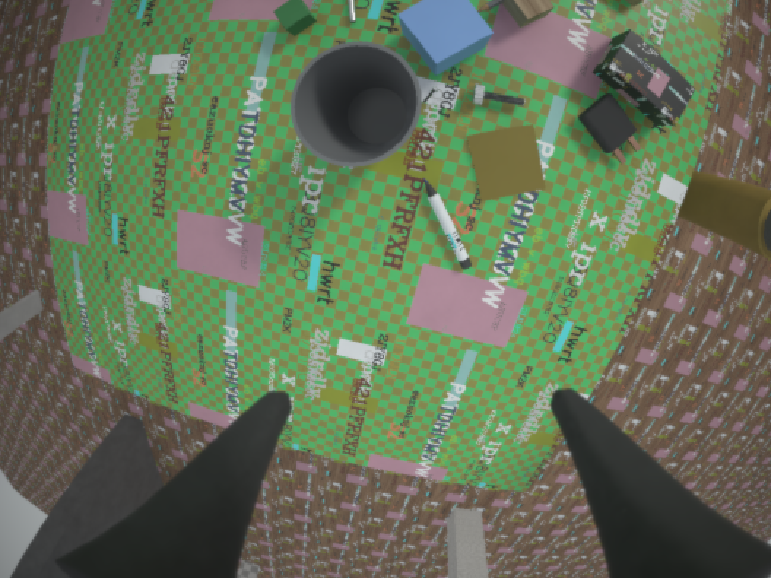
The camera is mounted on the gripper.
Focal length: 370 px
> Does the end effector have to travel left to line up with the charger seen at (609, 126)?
No
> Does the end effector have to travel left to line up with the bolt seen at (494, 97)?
No
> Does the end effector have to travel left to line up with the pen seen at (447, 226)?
No
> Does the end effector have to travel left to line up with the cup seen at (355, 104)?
Yes
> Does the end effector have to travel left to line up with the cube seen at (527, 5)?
No
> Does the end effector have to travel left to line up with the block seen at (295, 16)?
Yes
